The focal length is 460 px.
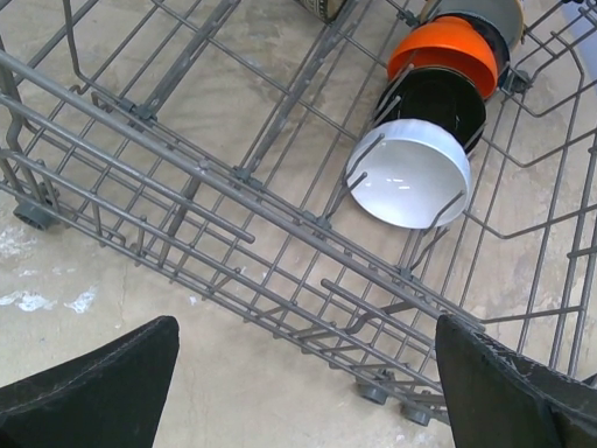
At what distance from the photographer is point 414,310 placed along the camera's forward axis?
0.476m

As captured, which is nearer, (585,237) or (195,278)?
(195,278)

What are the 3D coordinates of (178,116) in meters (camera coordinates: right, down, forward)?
(-0.116, -0.105, 0.459)

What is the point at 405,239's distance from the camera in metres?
0.496

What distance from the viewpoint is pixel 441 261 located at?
1.660 ft

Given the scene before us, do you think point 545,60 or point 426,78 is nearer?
point 426,78

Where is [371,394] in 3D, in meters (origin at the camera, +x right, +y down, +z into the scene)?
(0.069, 0.162, 0.418)

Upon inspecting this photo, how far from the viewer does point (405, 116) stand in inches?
17.56

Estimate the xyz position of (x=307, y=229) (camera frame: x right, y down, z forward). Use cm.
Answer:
(1.0, 0.6, 46.5)

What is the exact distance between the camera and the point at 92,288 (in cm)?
38.7

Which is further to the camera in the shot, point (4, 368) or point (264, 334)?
point (264, 334)

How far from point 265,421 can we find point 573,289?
17.25 inches

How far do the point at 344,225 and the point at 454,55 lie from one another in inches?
7.84

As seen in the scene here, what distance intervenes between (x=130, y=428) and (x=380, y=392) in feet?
1.143

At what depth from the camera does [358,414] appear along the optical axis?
16.85 inches

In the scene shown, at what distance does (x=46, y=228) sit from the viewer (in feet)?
1.226

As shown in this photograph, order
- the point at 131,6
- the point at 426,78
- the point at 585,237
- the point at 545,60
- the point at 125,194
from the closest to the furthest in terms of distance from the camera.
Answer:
the point at 125,194
the point at 426,78
the point at 131,6
the point at 585,237
the point at 545,60

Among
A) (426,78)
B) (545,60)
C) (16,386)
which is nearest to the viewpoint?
(16,386)

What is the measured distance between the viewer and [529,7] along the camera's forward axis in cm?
71.3

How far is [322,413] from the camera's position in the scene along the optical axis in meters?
0.417

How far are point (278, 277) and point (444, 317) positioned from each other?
0.315 meters

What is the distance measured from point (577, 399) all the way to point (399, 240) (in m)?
0.425

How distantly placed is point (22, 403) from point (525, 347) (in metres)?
0.551
